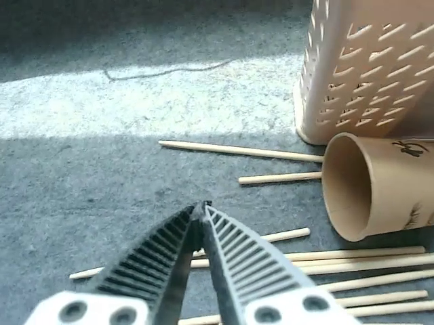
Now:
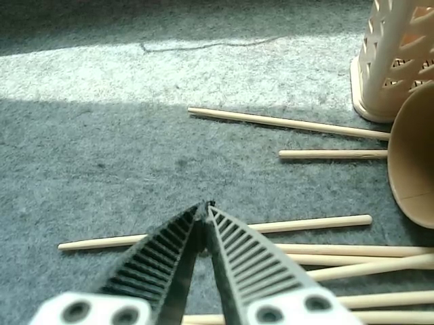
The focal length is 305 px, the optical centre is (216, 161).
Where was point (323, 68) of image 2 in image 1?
[271, 92]
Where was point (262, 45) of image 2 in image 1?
[217, 70]
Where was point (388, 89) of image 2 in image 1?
[319, 125]
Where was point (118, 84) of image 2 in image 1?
[90, 117]
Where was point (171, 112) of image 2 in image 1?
[144, 144]
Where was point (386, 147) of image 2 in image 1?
[320, 169]
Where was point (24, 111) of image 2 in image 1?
[6, 150]
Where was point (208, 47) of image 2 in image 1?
[168, 73]
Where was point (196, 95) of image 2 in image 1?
[164, 125]
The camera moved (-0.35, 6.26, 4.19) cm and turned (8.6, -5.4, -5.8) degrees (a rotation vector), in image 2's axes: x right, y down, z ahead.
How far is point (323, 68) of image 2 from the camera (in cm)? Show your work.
In image 1: (271, 92)
Lens distortion: small
Without the rotation = (271, 92) rotated by (-8.6, 5.4, 5.8) degrees = (304, 145)
Shift in y = 145 - 68 = 77 px
Pixels from centre = 145 - 161 = -16 px
Depth = (focal length * move down - pixels from centre * move ahead) / shift = (305 * 6.26 - (-16) * 4.19) / 77 = (1909.3 - (-67.04)) / 77 = 1976.34 / 77 = 25.7 cm
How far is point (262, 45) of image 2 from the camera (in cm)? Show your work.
In image 1: (217, 70)
Lens distortion: small
Without the rotation = (217, 70) rotated by (-8.6, 5.4, 5.8) degrees = (252, 120)
Shift in y = 120 - 45 = 75 px
Pixels from centre = 120 - 161 = -41 px
Depth = (focal length * move down - pixels from centre * move ahead) / shift = (305 * 6.26 - (-41) * 4.19) / 75 = (1909.3 - (-171.79)) / 75 = 2081.09 / 75 = 27.7 cm
